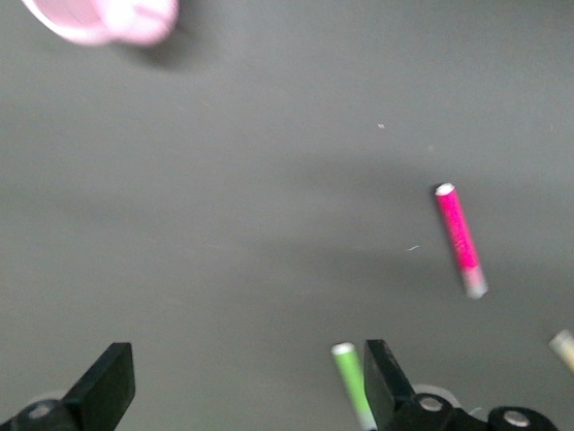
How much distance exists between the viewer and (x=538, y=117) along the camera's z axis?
38.0 centimetres

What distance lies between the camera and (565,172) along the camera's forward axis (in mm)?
396

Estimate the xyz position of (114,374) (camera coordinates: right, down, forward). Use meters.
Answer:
(-0.058, 0.053, 0.132)

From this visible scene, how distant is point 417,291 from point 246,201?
215mm

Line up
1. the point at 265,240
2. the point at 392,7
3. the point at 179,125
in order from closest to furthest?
the point at 392,7 < the point at 179,125 < the point at 265,240

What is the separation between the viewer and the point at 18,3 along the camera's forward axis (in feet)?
1.22

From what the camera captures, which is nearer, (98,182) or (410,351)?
(98,182)

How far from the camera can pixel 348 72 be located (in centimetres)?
37.7

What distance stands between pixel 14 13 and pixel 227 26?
207 millimetres

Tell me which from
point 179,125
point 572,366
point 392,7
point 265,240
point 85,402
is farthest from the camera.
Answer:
point 572,366

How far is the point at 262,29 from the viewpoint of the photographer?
368mm

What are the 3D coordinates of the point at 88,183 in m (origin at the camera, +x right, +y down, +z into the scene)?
(-0.216, -0.035, 0.427)

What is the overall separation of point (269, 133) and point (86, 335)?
346mm

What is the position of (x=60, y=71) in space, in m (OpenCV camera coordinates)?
(-0.226, -0.143, 0.390)

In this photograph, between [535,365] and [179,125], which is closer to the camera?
[179,125]

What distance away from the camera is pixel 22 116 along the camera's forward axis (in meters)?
0.41

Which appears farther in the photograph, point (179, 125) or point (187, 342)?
point (187, 342)

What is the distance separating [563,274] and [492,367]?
0.442ft

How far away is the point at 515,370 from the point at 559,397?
66mm

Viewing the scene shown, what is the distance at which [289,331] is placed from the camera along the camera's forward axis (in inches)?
18.70

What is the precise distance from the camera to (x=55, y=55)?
38.5 centimetres

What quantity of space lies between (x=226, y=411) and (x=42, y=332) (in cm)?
25.8

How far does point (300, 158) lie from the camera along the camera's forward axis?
0.41 m
